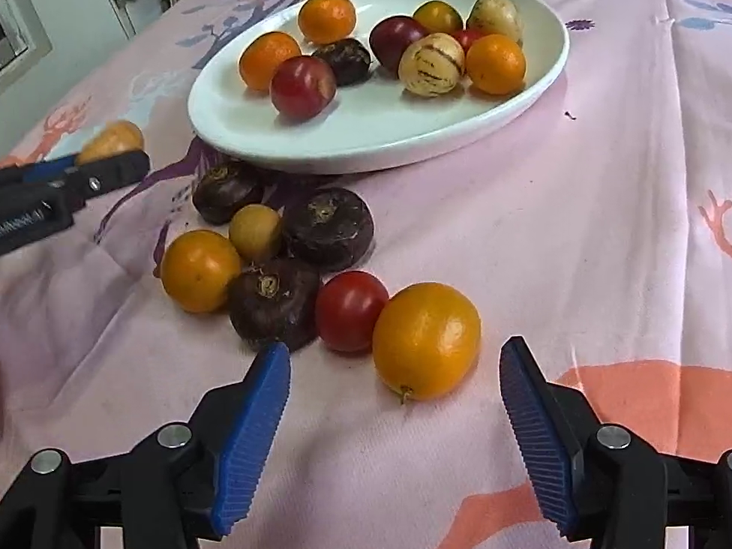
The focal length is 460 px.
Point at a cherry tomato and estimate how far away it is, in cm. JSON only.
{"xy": [349, 302], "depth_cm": 16.5}
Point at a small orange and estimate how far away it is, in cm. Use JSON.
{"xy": [271, 49], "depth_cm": 29.3}
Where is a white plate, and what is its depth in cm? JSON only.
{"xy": [375, 126], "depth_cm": 26.6}
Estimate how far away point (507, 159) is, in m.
0.24
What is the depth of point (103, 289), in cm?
22.3
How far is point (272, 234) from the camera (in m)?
0.21
